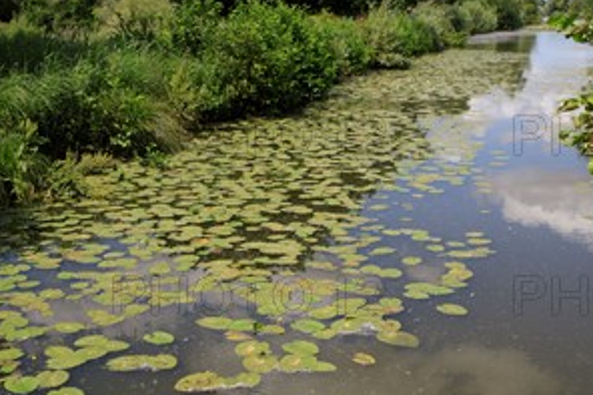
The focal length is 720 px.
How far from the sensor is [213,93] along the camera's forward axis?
1151 centimetres

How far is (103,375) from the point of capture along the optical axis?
3.76 meters

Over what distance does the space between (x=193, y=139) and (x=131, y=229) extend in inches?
175

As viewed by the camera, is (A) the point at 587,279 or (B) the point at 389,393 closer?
(B) the point at 389,393

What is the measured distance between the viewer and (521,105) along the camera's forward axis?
14.3 meters

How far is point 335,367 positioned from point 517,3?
69.4m

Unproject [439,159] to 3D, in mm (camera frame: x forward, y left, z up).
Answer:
(9122, -1831, 489)

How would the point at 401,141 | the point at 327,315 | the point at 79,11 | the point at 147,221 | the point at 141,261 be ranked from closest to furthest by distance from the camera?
1. the point at 327,315
2. the point at 141,261
3. the point at 147,221
4. the point at 401,141
5. the point at 79,11

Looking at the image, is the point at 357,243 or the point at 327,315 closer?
the point at 327,315

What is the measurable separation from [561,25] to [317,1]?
27427mm

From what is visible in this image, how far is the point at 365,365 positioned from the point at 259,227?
257 cm

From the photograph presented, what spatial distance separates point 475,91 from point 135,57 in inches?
357

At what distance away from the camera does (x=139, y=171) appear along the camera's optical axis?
27.5ft

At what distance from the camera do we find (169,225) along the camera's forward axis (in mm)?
6281

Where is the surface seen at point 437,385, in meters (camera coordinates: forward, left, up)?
(3.63, -0.72, -0.95)

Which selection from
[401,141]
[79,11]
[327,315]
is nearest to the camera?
[327,315]

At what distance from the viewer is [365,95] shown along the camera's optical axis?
51.9ft

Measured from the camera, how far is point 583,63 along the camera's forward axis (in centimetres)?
2574

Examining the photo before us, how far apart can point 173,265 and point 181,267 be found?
8 cm

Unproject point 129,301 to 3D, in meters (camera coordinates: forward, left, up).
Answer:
(4.66, 1.08, -0.67)

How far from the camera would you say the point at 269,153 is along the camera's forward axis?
938cm

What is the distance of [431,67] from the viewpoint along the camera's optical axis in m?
22.9

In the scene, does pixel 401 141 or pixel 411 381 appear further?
pixel 401 141
